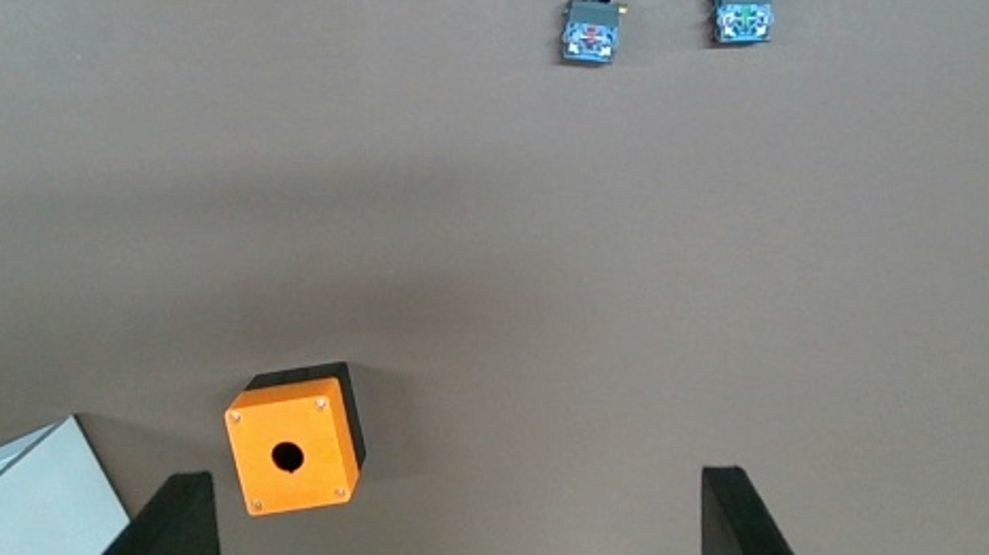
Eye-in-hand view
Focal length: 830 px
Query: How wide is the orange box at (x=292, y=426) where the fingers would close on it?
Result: 8.7 cm.
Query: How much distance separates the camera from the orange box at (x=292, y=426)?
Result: 54.7 cm.
